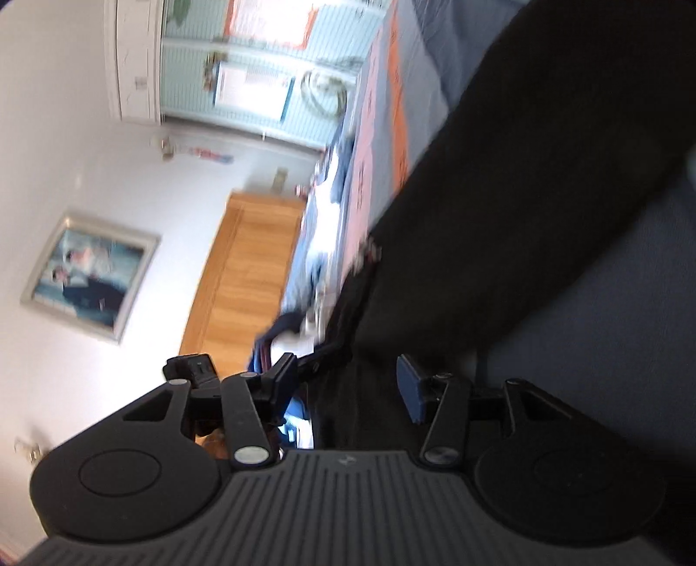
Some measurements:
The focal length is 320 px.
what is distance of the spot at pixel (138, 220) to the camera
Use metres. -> 1.89
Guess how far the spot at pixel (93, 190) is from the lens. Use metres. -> 1.83
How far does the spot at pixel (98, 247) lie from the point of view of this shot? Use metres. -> 1.69
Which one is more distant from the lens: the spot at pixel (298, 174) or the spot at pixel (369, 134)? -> spot at pixel (298, 174)
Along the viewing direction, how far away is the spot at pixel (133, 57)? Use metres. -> 1.72
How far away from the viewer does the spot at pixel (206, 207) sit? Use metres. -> 2.12
